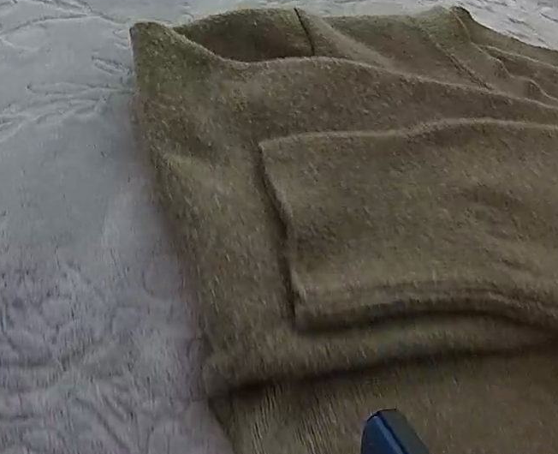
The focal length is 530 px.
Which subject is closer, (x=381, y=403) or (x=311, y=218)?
(x=381, y=403)

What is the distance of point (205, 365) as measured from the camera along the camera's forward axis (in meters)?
0.14

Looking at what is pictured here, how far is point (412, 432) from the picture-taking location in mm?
101

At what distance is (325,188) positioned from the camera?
7.20 inches

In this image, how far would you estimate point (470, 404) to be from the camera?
139 millimetres

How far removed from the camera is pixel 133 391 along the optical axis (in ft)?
0.44

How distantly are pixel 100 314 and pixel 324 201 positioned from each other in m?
0.08

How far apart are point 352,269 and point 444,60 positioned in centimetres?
15.2

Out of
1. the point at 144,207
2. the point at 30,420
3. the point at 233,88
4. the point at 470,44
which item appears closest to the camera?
the point at 30,420

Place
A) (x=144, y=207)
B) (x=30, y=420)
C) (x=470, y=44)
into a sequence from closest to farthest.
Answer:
(x=30, y=420)
(x=144, y=207)
(x=470, y=44)

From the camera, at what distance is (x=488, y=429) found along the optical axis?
134 millimetres

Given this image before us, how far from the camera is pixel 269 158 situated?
0.19 m

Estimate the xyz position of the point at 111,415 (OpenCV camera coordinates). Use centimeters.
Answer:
(-4.3, 5.0, 12.8)

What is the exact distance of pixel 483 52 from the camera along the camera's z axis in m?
0.27

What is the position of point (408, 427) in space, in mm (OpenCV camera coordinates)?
(29, 41, 103)

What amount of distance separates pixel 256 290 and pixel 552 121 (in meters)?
0.19

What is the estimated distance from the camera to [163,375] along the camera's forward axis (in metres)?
0.14

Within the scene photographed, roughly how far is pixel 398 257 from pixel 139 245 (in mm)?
84

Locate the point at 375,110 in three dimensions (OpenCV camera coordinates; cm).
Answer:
(4.1, -4.8, 21.5)

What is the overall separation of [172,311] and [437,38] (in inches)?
8.08

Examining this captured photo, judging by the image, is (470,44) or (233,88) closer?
(233,88)

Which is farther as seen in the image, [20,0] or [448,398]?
[20,0]

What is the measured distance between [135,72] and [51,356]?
11.5 centimetres
